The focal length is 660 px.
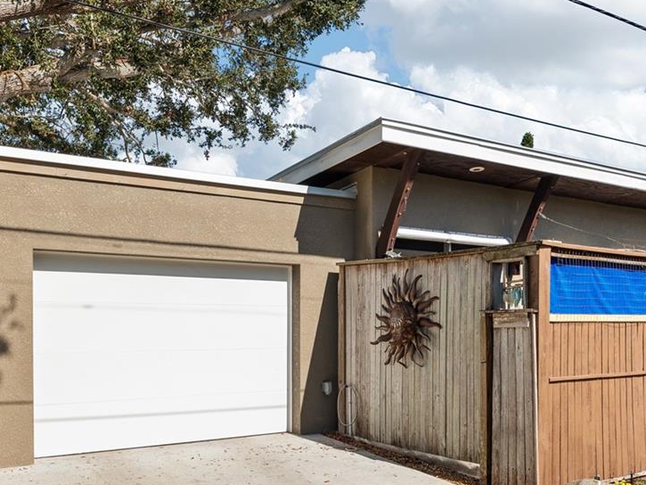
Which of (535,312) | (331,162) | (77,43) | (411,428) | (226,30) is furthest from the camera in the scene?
(226,30)

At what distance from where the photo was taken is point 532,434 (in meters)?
5.66

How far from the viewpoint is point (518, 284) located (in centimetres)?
618

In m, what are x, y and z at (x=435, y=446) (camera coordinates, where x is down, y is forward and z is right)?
(2.23, 6.87, 1.24)

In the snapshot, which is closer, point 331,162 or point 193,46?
point 331,162

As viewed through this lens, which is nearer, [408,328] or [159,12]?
[408,328]

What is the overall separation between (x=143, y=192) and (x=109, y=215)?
1.53ft

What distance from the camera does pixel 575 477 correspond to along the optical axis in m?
5.86

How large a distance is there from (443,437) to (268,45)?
32.2 feet

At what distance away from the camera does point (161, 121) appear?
14882mm

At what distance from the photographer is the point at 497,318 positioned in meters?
6.09

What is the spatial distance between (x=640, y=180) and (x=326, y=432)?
20.1 feet

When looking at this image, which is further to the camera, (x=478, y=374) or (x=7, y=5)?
(x=7, y=5)

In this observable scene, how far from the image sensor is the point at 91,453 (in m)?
7.54

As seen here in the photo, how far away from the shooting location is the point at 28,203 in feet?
24.2

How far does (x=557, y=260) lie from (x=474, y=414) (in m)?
1.76

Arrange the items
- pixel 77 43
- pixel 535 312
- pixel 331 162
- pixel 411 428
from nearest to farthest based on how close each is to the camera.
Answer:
pixel 535 312
pixel 411 428
pixel 331 162
pixel 77 43

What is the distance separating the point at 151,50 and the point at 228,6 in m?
2.43

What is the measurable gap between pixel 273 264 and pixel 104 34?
438cm

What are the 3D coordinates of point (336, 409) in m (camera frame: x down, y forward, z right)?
(2.27, 8.69, 0.20)

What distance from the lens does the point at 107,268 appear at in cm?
789

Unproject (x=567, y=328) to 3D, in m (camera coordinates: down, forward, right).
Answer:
(0.81, 5.92, 2.31)

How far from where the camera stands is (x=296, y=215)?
8.78 m
